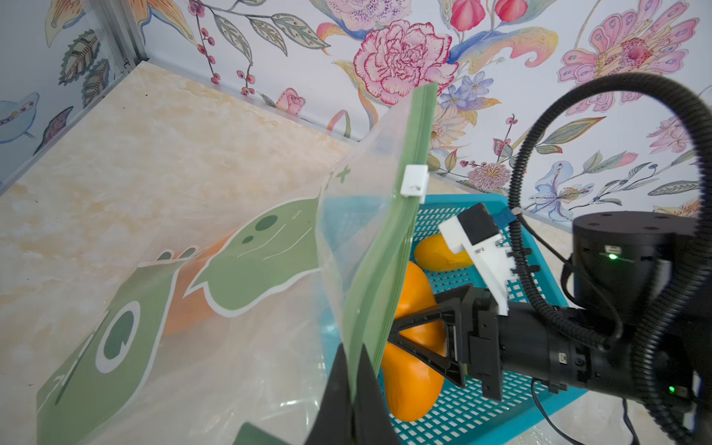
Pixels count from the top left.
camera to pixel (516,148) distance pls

491 mm

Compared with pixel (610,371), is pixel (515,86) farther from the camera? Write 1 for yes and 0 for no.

1

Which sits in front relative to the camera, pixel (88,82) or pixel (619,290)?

pixel (619,290)

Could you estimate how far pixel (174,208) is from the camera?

332 mm

